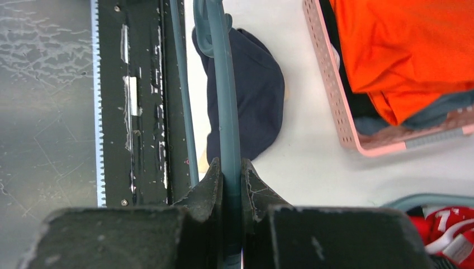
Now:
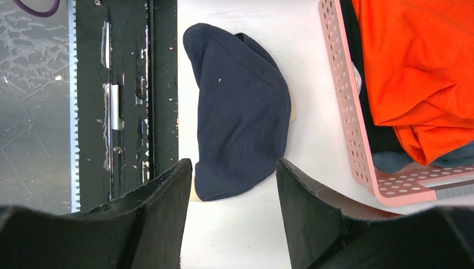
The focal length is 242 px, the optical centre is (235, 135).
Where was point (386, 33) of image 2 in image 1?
[355, 19]
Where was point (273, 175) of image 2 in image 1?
[275, 144]
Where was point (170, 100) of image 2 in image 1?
[181, 88]
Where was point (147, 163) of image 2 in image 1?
[163, 143]
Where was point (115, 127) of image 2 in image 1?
[134, 113]
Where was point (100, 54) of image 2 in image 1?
[120, 52]
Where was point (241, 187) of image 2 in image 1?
[249, 154]
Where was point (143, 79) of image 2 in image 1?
[157, 71]
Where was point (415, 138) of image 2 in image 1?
[386, 103]
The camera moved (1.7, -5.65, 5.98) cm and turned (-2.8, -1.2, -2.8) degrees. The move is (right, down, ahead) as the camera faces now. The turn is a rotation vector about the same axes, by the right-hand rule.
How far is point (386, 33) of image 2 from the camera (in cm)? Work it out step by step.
In image 1: (355, 19)
Lens distortion: small
With the camera's turn undone = (355, 19) rotated by (2.8, 1.2, 2.8) degrees = (371, 9)
Parallax in y = 9 - 33 = -24 px
Pixels from centre = 9 - 135 = -126 px
Depth = (focal length × move down - pixels from centre × move ahead) / parallax = (242 × (-5.65) - (-126) × 5.98) / (-24) = (-1367.3 - (-753.48)) / (-24) = -613.82 / (-24) = 25.6 cm
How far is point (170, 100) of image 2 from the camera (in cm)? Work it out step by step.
In image 1: (181, 88)
Lens distortion: small
With the camera's turn undone = (181, 88) rotated by (2.8, 1.2, 2.8) degrees = (188, 73)
Parallax in y = 73 - 100 = -27 px
Pixels from centre = 73 - 135 = -62 px
Depth = (focal length × move down - pixels from centre × move ahead) / parallax = (242 × (-5.65) - (-62) × 5.98) / (-27) = (-1367.3 - (-370.76)) / (-27) = -996.54 / (-27) = 36.9 cm
